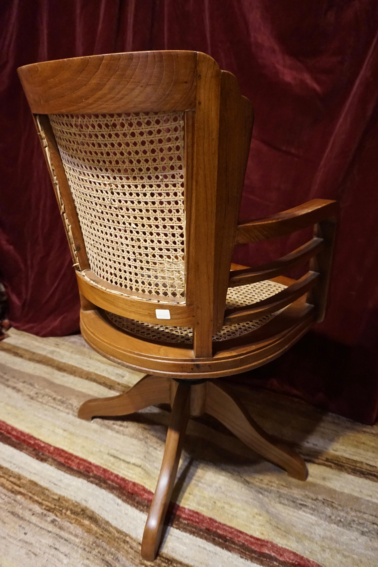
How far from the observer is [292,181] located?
100 centimetres

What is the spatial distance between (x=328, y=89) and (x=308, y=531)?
3.45ft

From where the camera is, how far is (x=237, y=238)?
51 centimetres

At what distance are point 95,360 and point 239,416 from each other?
0.67 metres

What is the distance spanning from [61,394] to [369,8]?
1.34 m

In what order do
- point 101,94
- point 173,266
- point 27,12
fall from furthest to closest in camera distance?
point 27,12, point 173,266, point 101,94

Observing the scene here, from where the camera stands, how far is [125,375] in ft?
4.22

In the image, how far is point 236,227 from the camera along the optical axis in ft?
1.65

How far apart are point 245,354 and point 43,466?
703mm

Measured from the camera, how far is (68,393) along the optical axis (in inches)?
47.1

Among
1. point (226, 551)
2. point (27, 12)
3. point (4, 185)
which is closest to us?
point (226, 551)

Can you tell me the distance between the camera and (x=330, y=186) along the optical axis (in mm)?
942

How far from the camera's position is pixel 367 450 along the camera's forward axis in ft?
3.34

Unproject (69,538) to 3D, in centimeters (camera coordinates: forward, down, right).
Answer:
(79, 56, -26)

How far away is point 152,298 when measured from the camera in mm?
577

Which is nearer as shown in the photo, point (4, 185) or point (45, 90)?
point (45, 90)

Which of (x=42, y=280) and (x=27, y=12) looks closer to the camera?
(x=27, y=12)

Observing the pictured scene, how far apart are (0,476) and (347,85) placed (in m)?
1.31

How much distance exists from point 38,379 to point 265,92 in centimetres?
116

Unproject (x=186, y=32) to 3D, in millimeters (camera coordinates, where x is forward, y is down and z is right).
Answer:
(970, -682, -8)

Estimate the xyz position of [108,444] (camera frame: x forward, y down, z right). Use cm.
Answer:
(101, 46, -23)

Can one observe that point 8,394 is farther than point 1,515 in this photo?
Yes

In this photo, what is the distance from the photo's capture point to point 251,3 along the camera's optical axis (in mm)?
878
